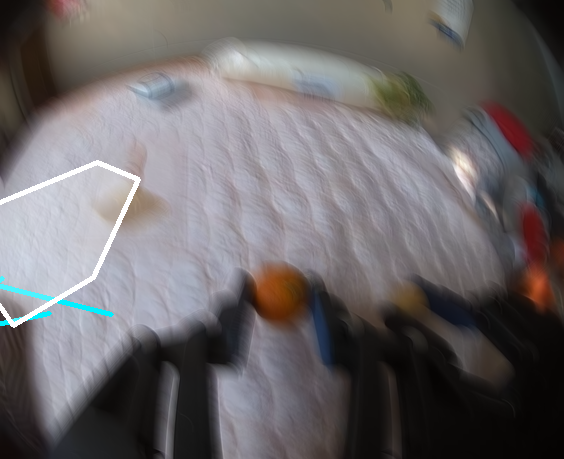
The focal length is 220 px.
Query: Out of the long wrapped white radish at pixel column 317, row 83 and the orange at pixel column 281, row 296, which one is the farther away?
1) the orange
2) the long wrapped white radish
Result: 2
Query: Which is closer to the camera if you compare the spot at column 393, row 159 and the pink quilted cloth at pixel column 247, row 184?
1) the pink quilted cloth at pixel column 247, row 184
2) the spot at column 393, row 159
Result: 1
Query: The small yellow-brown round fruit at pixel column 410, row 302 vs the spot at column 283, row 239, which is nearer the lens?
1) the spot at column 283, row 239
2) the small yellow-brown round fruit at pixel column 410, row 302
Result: 2
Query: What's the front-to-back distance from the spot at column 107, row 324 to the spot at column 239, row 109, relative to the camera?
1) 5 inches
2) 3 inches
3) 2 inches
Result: 1
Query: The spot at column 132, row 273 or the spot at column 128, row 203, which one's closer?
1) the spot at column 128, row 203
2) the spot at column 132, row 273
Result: 2
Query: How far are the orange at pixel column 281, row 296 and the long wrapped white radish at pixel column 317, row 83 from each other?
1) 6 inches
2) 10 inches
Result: 2
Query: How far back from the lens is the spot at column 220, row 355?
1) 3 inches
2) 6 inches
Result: 1
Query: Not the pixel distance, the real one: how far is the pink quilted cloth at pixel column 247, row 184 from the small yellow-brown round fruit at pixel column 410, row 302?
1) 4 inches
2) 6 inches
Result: 2
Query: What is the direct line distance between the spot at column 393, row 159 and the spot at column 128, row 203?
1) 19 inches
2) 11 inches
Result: 2
